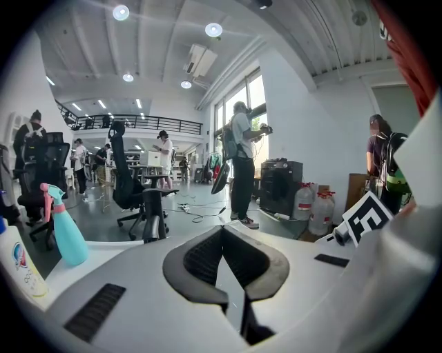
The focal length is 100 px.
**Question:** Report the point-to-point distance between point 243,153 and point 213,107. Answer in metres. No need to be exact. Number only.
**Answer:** 5.8

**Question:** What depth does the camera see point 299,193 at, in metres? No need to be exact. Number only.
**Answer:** 1.4

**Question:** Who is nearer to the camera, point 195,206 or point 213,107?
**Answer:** point 195,206

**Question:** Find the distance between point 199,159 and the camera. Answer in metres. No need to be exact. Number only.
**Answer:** 6.5

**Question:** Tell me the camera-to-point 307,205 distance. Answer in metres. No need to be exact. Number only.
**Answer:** 1.3

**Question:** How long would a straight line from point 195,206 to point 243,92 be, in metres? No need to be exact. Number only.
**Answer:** 4.8

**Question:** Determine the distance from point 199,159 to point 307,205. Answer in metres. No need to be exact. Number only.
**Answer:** 6.1

